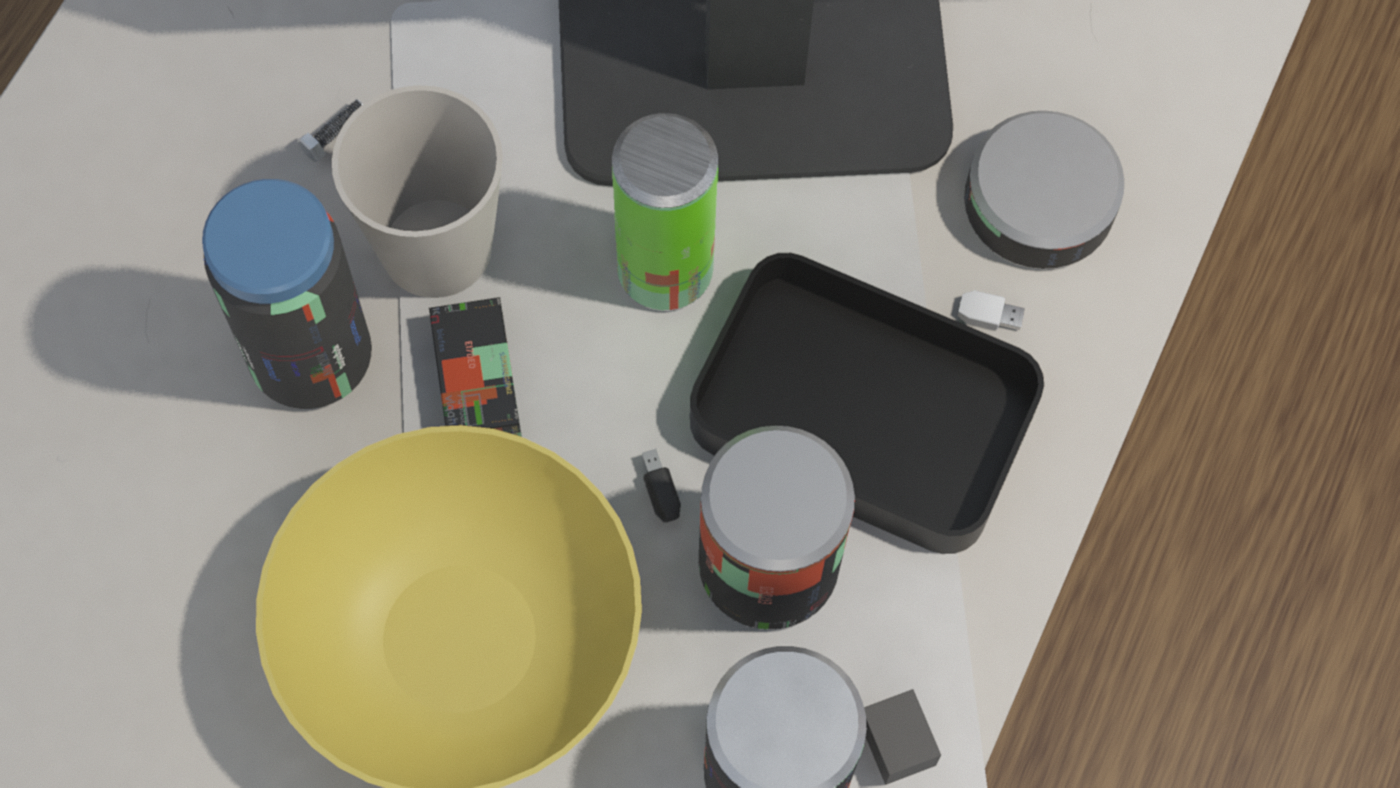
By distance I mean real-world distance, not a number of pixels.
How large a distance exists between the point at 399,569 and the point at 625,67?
31.9 cm

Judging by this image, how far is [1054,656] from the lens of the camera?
6.107 ft

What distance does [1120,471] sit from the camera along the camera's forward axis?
75.69 inches

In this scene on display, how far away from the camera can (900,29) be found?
1302mm

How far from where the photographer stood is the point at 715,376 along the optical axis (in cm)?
122.8

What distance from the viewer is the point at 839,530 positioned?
1084 mm

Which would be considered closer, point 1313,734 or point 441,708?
point 441,708

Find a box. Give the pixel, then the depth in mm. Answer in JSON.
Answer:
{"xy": [474, 365], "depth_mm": 1208}

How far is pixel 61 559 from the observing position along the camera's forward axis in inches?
46.83

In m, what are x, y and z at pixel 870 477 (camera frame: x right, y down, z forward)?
(0.091, 0.044, 1.207)

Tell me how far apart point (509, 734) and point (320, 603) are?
11.8cm

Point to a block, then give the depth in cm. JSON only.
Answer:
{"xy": [900, 737], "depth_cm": 113.3}

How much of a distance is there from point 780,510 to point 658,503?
12.0 centimetres

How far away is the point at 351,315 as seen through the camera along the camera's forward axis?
45.70 inches

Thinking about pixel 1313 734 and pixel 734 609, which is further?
pixel 1313 734

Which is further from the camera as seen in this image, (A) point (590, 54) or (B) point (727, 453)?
(A) point (590, 54)

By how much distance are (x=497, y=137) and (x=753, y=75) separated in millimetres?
178

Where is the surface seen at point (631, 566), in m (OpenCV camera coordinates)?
(-0.034, 0.085, 1.124)

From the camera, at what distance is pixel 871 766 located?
3.780 ft
